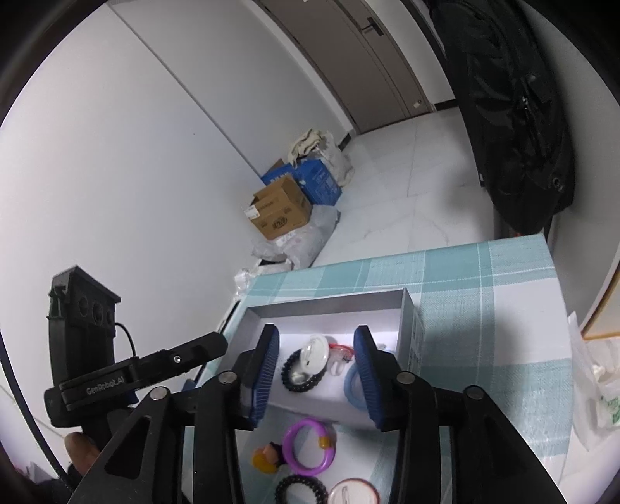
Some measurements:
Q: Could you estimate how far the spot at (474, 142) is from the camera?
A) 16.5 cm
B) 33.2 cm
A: B
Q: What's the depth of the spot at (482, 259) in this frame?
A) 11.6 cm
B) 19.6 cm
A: B
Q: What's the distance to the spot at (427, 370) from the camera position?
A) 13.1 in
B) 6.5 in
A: B
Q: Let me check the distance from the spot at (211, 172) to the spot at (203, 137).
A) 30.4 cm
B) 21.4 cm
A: B
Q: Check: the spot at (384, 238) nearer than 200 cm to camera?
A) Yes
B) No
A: A
